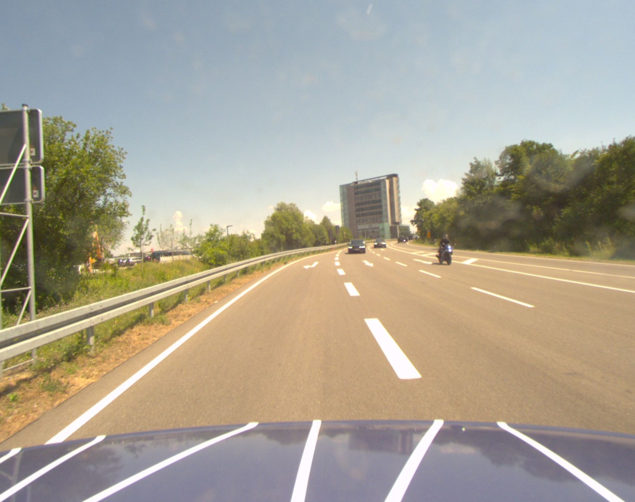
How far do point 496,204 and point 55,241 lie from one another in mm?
36274

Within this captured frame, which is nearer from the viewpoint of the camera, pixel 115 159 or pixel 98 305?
pixel 98 305

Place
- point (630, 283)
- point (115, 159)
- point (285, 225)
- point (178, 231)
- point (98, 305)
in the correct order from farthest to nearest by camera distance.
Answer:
1. point (285, 225)
2. point (178, 231)
3. point (115, 159)
4. point (630, 283)
5. point (98, 305)

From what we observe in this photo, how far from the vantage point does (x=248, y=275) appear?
55.3ft

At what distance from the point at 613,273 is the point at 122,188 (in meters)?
20.1

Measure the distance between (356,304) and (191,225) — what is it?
27168mm

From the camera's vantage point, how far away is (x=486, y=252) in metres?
31.8

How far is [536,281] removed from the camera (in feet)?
40.3

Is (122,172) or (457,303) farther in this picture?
(122,172)

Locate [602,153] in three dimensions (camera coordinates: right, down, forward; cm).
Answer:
(1970, -674, 2469)

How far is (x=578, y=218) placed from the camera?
2485 cm

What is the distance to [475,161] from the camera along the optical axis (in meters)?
40.8

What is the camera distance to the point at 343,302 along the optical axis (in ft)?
31.1

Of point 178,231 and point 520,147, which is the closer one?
point 178,231

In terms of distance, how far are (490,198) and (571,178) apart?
13.4 m

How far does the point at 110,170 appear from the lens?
14937 millimetres

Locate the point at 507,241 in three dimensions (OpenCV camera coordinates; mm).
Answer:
(18083, -964, 34171)

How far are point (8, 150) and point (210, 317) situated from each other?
189 inches

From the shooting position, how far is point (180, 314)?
833 cm

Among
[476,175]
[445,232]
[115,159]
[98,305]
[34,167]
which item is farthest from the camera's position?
[445,232]

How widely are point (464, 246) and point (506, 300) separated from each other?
1445 inches

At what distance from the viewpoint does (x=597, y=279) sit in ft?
40.8

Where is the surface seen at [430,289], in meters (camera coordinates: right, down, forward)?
(3.50, 1.19, 11.15)
